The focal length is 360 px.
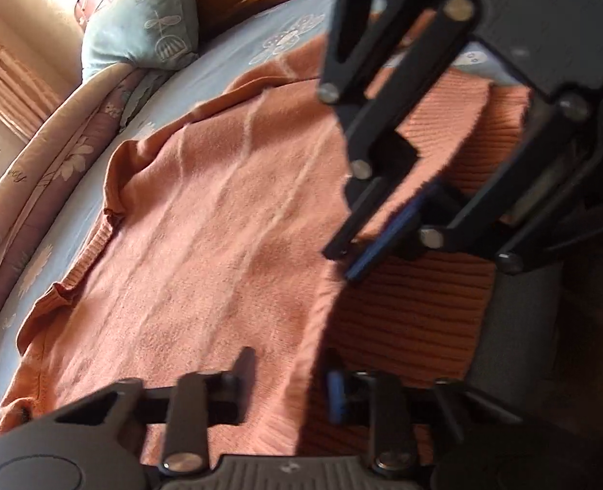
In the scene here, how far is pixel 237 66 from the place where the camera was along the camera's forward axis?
638mm

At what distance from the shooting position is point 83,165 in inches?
35.68

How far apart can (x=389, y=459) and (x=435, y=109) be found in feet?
0.80

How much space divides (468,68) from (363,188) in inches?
9.55

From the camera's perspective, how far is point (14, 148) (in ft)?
5.99

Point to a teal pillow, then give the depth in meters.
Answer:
(143, 25), 0.882 meters

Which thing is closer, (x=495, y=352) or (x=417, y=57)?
(x=417, y=57)

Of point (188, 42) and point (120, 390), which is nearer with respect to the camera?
point (120, 390)

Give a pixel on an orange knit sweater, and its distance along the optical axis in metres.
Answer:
(216, 234), 0.297 metres

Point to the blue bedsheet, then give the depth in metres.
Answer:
[225, 60], 0.708 metres

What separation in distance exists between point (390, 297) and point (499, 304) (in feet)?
0.18

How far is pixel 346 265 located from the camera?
0.492 ft

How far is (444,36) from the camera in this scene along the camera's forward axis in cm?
8.0

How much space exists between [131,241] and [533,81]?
0.42 meters

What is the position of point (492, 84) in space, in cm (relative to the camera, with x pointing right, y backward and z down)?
(15.0, -23.5, -12.8)

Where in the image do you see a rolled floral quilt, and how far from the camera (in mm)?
(3, 215), 733 mm

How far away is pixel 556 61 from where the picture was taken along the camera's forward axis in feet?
0.21

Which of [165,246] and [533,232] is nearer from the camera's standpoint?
[533,232]

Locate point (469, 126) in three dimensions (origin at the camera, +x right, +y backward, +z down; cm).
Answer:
(10.9, -21.0, -7.8)

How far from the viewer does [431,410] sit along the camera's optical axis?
86 mm

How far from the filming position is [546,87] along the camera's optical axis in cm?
6.9
